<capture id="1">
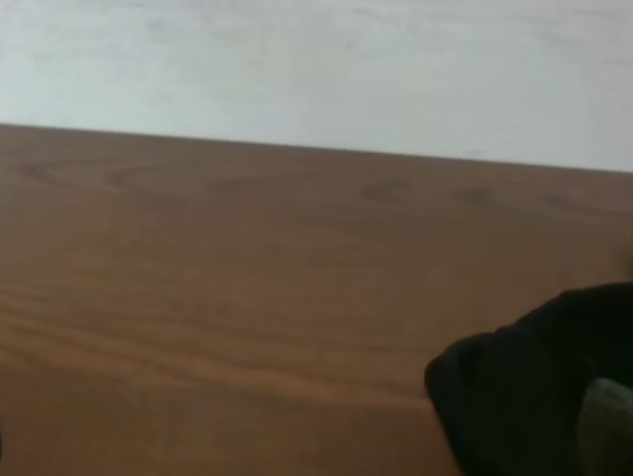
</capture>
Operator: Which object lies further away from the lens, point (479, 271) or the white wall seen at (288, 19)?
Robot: The white wall seen at (288, 19) is the more distant one.
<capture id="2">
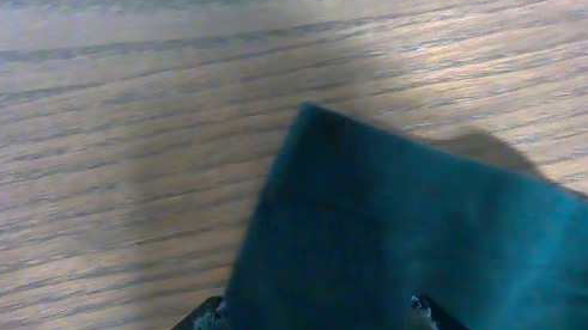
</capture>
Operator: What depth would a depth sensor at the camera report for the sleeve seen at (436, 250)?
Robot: 11.5 cm from the camera.
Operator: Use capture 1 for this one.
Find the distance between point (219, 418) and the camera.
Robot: Depth: 31.2 cm.
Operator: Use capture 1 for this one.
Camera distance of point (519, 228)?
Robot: Roughly 49.6 cm.
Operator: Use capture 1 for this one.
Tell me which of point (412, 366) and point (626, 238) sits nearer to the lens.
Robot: Point (412, 366) is closer to the camera.
